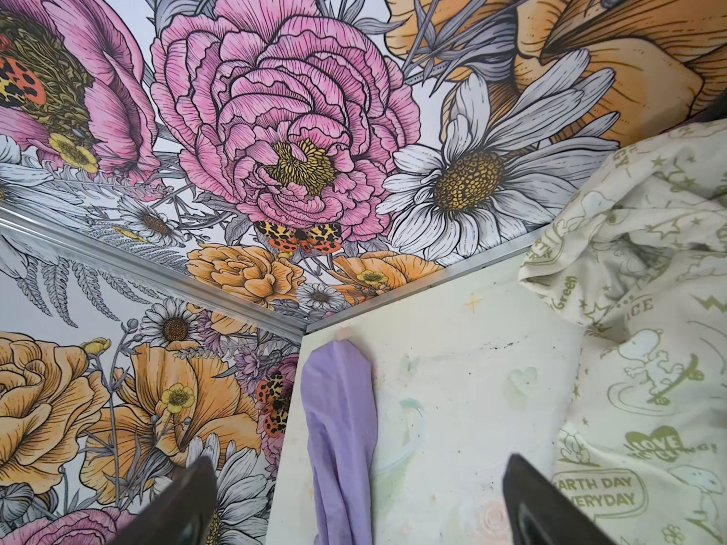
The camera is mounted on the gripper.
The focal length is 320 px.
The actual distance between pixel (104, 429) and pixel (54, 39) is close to 23 inches.
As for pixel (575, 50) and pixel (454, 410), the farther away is pixel (454, 410).
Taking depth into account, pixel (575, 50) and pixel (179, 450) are 34 inches apart.
